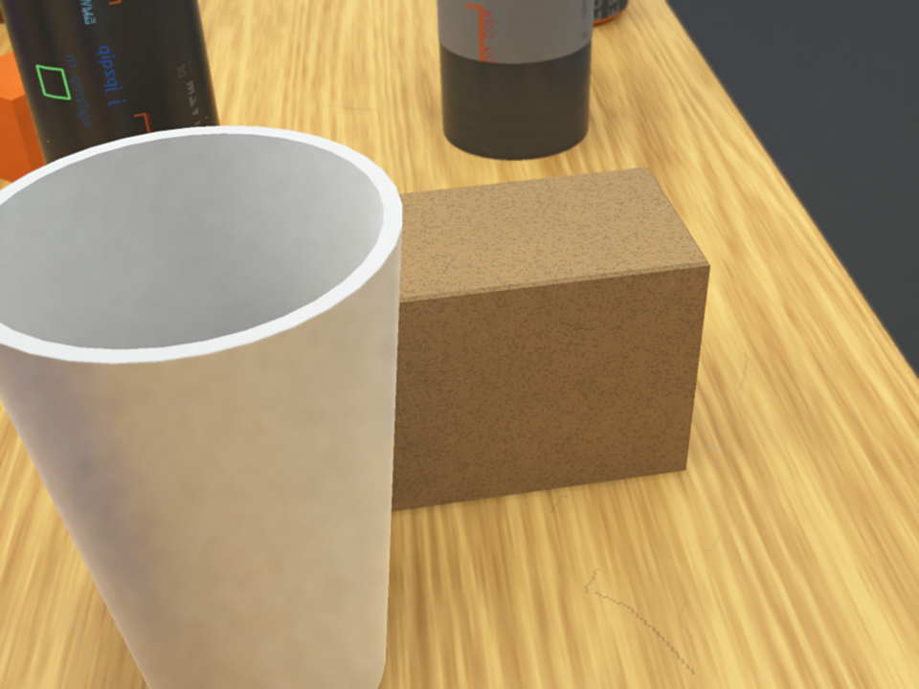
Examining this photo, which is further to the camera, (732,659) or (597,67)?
(597,67)

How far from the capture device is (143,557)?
185mm

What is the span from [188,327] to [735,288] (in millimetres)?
197

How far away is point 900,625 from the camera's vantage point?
0.830ft

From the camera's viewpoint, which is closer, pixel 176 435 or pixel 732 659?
pixel 176 435

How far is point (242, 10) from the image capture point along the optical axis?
1.904 ft

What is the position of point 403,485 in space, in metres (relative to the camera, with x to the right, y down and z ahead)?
(-0.014, 0.035, 0.281)

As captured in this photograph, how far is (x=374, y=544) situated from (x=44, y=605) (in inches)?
4.03

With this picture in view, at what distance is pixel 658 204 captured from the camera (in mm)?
277

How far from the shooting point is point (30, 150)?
42.1 centimetres

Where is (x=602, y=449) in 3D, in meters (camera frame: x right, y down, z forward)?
(0.036, 0.027, 0.285)

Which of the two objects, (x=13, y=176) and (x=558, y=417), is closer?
(x=558, y=417)

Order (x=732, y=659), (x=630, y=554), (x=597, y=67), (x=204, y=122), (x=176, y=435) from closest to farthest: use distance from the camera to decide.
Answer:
(x=176, y=435)
(x=732, y=659)
(x=630, y=554)
(x=204, y=122)
(x=597, y=67)

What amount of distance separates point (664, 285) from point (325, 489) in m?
0.106

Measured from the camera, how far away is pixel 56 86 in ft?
0.999

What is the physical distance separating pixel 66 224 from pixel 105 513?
0.057m

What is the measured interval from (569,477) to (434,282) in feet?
0.228

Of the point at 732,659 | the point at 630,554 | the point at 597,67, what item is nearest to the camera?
the point at 732,659

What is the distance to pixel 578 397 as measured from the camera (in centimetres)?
27.3

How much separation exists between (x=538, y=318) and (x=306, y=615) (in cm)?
9.0

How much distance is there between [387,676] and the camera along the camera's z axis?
24.7 cm

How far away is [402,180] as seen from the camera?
1.403ft

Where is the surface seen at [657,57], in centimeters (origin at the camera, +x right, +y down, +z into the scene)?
(9.1, -13.1, 51.3)
